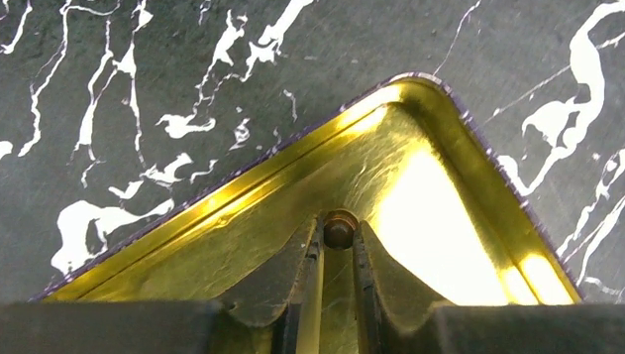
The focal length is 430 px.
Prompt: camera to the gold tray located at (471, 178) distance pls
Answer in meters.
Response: 0.160 m or so.

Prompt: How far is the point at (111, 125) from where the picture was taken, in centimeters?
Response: About 18.3 cm from the camera.

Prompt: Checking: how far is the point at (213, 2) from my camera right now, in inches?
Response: It's roughly 7.1 in from the lens.

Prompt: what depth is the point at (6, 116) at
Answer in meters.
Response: Roughly 0.188 m from the viewpoint.

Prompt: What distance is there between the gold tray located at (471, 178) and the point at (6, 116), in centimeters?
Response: I get 19.3 cm.

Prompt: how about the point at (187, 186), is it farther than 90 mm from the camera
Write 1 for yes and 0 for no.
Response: 1

